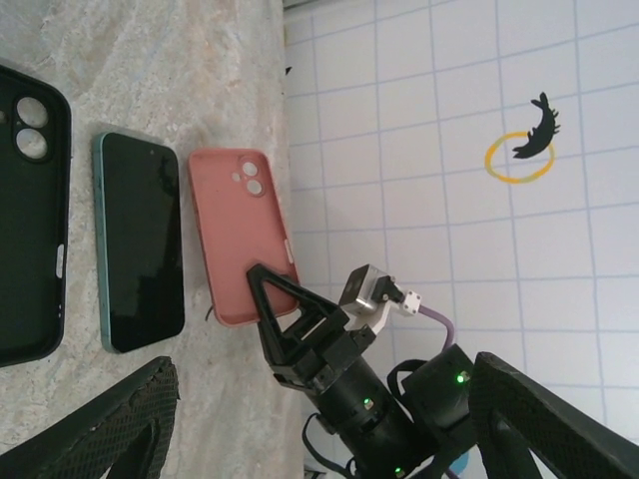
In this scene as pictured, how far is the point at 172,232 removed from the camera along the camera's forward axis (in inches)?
11.87

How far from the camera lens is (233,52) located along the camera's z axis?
0.416 meters

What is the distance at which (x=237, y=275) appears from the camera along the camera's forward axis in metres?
0.319

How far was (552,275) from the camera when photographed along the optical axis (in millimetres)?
487

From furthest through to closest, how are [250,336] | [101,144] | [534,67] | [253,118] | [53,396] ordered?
[534,67] > [253,118] > [250,336] > [101,144] > [53,396]

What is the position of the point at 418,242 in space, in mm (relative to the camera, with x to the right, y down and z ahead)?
(140, 2, 545)

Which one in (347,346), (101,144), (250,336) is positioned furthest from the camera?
(250,336)

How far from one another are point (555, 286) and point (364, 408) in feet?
1.088

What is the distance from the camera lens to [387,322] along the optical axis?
559 mm

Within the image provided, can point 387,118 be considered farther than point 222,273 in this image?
Yes

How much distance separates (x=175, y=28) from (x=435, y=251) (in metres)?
0.402

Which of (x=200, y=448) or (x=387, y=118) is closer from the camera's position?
(x=200, y=448)

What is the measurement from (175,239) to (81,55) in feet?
0.447

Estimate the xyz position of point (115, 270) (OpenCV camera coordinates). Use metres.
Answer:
(-0.131, 0.019, 0.251)

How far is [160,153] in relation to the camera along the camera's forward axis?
29.3 centimetres

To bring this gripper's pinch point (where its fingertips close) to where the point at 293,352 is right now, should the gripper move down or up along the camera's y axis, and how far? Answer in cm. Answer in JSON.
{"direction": "down", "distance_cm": 5.1}

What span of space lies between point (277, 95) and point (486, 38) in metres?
0.288

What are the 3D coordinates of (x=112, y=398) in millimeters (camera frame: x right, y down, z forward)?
(-38, 29, 71)

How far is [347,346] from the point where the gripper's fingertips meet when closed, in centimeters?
20.0

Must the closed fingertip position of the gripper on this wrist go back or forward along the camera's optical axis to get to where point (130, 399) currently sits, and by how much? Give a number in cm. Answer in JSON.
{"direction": "back", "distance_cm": 2.2}

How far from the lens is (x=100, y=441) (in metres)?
0.064

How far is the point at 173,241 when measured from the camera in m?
0.302

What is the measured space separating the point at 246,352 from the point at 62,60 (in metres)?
0.294

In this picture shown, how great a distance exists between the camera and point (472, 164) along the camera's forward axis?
0.521 metres

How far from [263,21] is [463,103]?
11.11 inches

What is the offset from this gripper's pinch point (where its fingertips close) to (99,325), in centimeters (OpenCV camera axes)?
(-14.1, 2.1, 15.3)

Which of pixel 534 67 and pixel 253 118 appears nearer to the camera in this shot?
pixel 253 118
